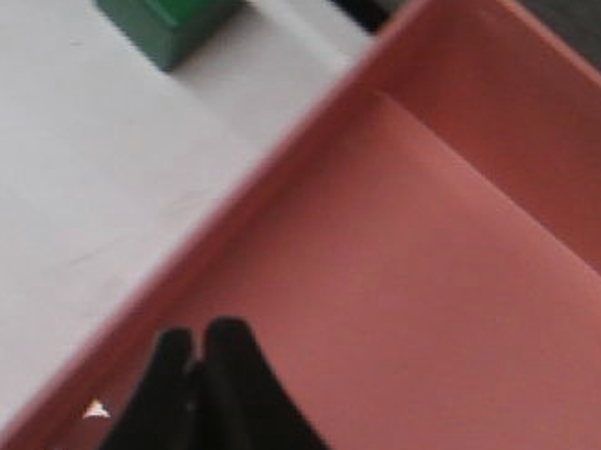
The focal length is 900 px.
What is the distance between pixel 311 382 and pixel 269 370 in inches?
11.37

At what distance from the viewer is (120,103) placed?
395 mm

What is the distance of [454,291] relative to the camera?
41.0 centimetres

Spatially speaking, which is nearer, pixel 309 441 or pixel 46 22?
pixel 309 441

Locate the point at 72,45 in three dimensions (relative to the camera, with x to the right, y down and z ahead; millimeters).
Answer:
(-102, -81, 395)

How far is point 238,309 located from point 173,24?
0.398ft

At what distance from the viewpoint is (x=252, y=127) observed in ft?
1.33

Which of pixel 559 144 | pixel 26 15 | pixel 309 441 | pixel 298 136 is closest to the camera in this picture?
pixel 309 441

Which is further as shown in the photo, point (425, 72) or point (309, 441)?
point (425, 72)

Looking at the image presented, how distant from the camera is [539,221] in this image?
1.386 ft

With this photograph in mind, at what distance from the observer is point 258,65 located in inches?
16.26

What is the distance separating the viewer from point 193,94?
404 mm

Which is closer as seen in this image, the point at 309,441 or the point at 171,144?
the point at 309,441

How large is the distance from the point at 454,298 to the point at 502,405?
0.05 metres

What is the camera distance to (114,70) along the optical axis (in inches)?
15.65

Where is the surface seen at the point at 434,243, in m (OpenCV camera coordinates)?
(0.059, 0.008, 0.412)

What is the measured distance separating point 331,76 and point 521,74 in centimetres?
10.0

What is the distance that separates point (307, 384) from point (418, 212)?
9.1 centimetres

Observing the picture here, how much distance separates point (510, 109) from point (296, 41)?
10.6 cm

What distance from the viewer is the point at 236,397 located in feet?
0.31

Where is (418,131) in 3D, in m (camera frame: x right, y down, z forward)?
(0.053, -0.043, 0.419)

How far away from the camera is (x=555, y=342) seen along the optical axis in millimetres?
418

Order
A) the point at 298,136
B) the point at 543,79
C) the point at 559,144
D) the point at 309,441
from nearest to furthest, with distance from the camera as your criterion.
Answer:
the point at 309,441 → the point at 298,136 → the point at 543,79 → the point at 559,144
